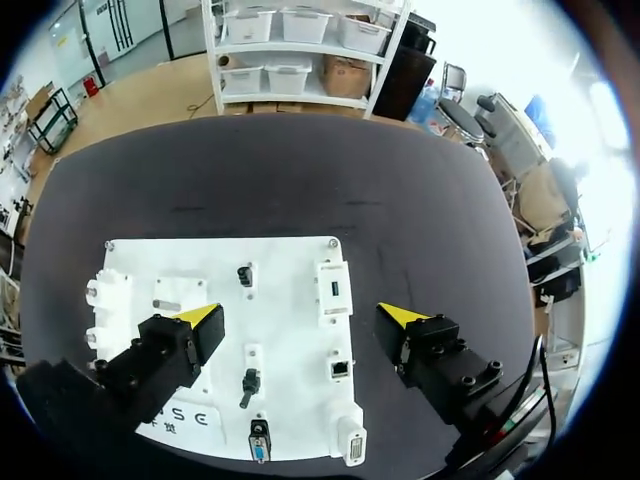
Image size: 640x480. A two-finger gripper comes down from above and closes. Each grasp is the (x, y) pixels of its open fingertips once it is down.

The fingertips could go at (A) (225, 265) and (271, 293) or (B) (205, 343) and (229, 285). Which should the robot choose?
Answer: A

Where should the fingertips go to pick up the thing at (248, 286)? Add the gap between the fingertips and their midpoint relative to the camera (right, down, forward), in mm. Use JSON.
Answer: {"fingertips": [[231, 280], [264, 280]], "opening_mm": 32, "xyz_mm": [-56, 43, 189]}

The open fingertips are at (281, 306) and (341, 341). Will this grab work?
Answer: No

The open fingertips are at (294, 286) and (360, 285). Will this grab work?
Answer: Yes

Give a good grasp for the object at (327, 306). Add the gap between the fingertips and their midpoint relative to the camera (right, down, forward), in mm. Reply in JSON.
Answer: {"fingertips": [[302, 293], [354, 289]], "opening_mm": 52, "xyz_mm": [20, 56, 198]}

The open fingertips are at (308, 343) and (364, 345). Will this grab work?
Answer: No

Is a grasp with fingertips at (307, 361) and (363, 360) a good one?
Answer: Yes

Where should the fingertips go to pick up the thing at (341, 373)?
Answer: [[313, 368], [358, 363]]

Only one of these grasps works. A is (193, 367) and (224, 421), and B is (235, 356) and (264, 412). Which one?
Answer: B

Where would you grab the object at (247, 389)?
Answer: [[232, 385], [267, 395]]

